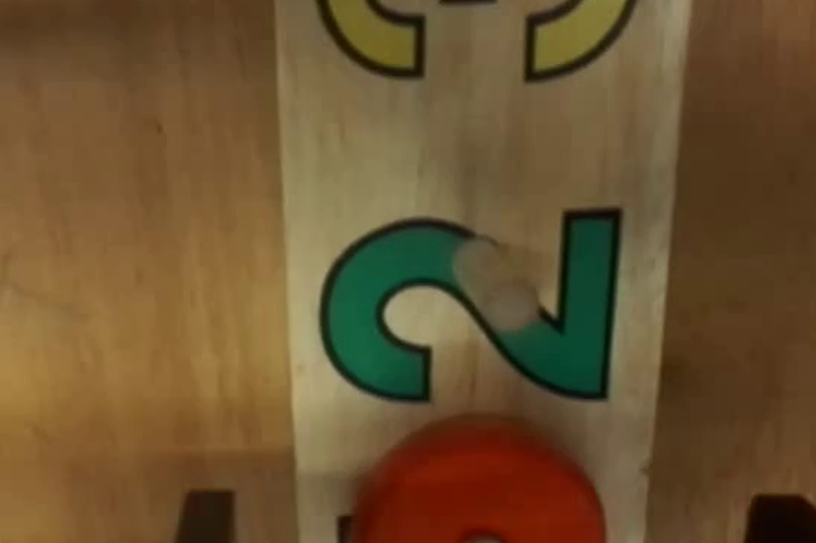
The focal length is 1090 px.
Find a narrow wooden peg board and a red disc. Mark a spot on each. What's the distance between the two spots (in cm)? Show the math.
Narrow wooden peg board: at (480, 153), depth ≈ 15.6 cm
Red disc: at (435, 506), depth ≈ 15.9 cm
Difference across the image ≈ 5.1 cm
Depth difference = 15.9 - 15.6 = 0.3 cm
Total distance = √(difference across the image² + depth difference²) = √(5.1² + 0.3²) = 5.1 cm
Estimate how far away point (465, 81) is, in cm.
15.2
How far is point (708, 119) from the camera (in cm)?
15.7
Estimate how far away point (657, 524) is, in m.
0.18
